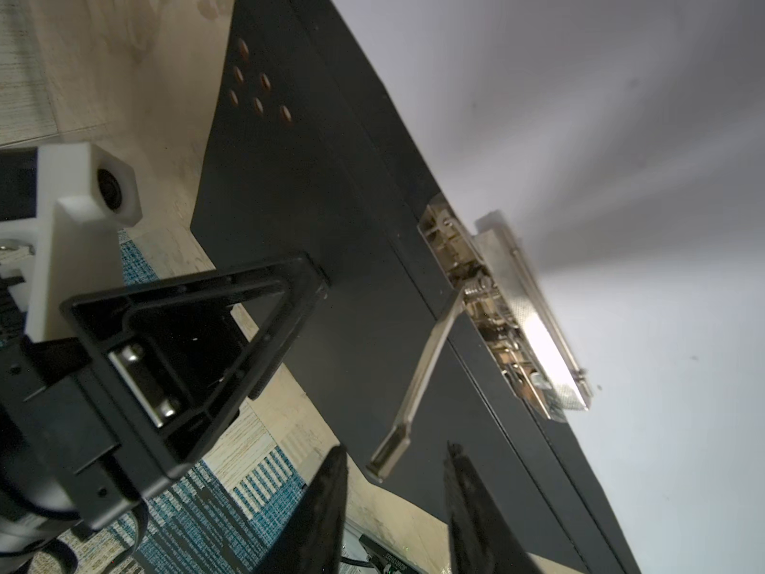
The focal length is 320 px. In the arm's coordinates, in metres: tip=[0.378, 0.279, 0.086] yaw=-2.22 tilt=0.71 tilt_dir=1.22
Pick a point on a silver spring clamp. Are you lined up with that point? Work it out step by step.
Silver spring clamp: at (498, 307)
Where the gripper would land if lowered straight down: (407, 448)
Gap right in the image ≈ 0.002 m
Gap up in the image ≈ 0.016 m
Image right, in the arm's axes = (cos(yaw), sin(yaw)) = (cos(-2.22), sin(-2.22)) = (-0.605, -0.797)
Image up, in the arm's axes = (-sin(yaw), cos(yaw)) = (0.797, -0.605)
Move = gap right · image right + gap up · image up = 0.002 · (-0.605, -0.797) + 0.016 · (0.797, -0.605) = (0.012, -0.011) m
New position = tip + move = (0.378, 0.279) + (0.012, -0.011) = (0.390, 0.268) m
Distance to move = √(0.012² + (-0.011)²) = 0.016 m
Lined up (within 0.02 m)? 0.016 < 0.02, so yes
